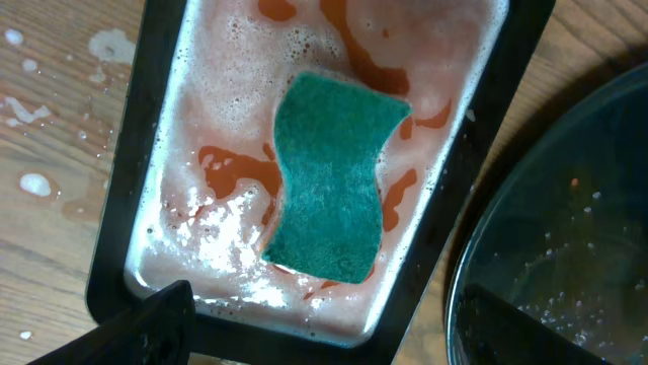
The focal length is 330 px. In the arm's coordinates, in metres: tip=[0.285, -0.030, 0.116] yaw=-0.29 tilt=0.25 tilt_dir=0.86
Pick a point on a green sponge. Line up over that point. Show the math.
Green sponge: at (329, 183)
Where the gripper would land: (307, 206)
Gap right in the image ~ 0.012 m
Gap up in the image ~ 0.013 m
Image right, in the arm's axes = (cos(yaw), sin(yaw)) = (cos(-0.29), sin(-0.29)) = (0.958, -0.286)
Image up, in the arm's axes = (-sin(yaw), cos(yaw)) = (0.286, 0.958)
Move = gap right * image right + gap up * image up = 0.012 * (0.958, -0.286) + 0.013 * (0.286, 0.958) = (0.015, 0.009) m
New position = tip + move = (0.285, -0.030) + (0.015, 0.009) = (0.300, -0.021) m
Length of the move = sqrt(0.015**2 + 0.009**2) = 0.017 m
Lined up before moving (within 0.02 m)? 0.017 < 0.02, so yes
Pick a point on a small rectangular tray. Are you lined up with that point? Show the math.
Small rectangular tray: at (119, 254)
Where the gripper would land: (307, 206)
Gap right in the image ~ -0.115 m
Gap up in the image ~ -0.037 m
Image right, in the arm's axes = (cos(yaw), sin(yaw)) = (cos(-0.29), sin(-0.29)) = (0.958, -0.286)
Image up, in the arm's axes = (-sin(yaw), cos(yaw)) = (0.286, 0.958)
Move = gap right * image right + gap up * image up = -0.115 * (0.958, -0.286) + (-0.037) * (0.286, 0.958) = (-0.121, -0.003) m
New position = tip + move = (0.285, -0.030) + (-0.121, -0.003) = (0.164, -0.033) m
Length of the move = sqrt((-0.121)**2 + (-0.003)**2) = 0.121 m
Lined up (within 0.02 m)? 0.121 >= 0.02, so no
